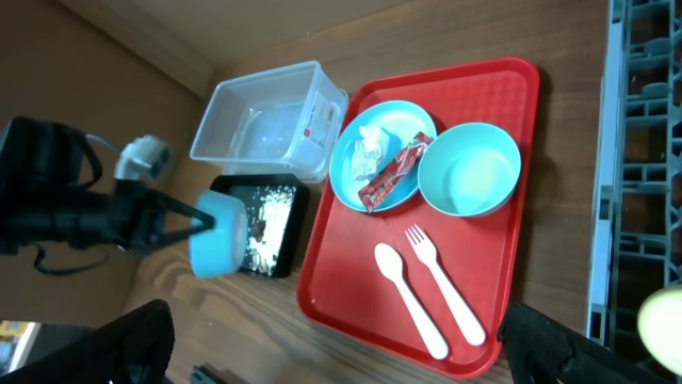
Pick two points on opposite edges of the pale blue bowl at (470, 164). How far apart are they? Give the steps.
Physical size ≈ 11.5 cm
Edge pixels: (469, 123), (469, 216)
Apparent size = 216 − 123 = 93 px
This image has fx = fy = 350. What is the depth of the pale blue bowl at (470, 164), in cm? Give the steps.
Distance = focal length × physical size / apparent size = 350 × 11.5 / 93 = 43.3 cm
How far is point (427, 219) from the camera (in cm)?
46.5
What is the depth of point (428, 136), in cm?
49.5
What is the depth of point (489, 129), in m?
0.412
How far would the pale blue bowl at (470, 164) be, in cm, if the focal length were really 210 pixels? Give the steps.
Distance = focal length × physical size / apparent size = 210 × 11.5 / 93 = 26.0 cm
